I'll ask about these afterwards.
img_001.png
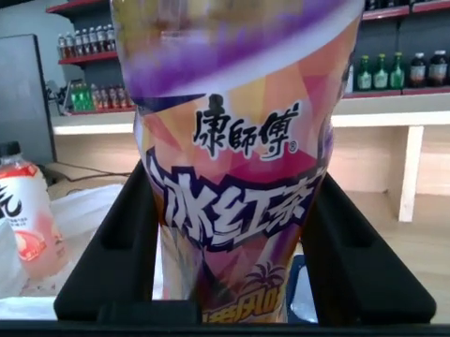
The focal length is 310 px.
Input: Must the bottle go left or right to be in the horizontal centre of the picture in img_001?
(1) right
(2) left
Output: (1)
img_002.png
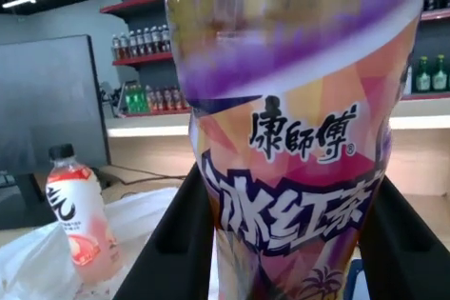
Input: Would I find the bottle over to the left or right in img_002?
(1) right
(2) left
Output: (2)
